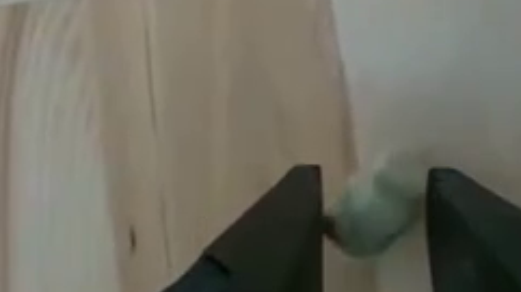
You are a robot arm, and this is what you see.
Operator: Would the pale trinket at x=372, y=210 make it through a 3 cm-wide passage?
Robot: yes
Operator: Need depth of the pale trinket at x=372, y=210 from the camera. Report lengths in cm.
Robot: Approximately 11.5 cm.
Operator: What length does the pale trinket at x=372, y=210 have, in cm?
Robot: That's around 2.0 cm.
